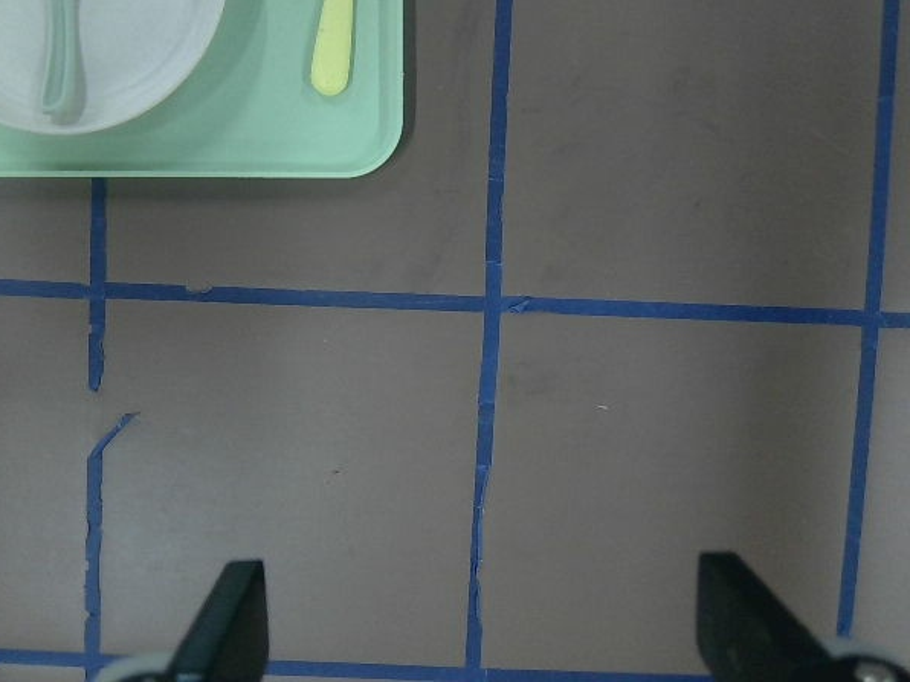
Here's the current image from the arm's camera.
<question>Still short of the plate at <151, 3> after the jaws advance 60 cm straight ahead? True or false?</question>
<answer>false</answer>
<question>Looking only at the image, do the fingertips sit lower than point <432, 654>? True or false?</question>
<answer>false</answer>
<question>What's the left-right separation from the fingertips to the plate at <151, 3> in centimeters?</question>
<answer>left by 17.7 cm</answer>
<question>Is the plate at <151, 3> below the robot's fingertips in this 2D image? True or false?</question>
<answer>false</answer>
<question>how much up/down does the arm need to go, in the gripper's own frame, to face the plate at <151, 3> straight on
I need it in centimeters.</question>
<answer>up by 21.8 cm</answer>
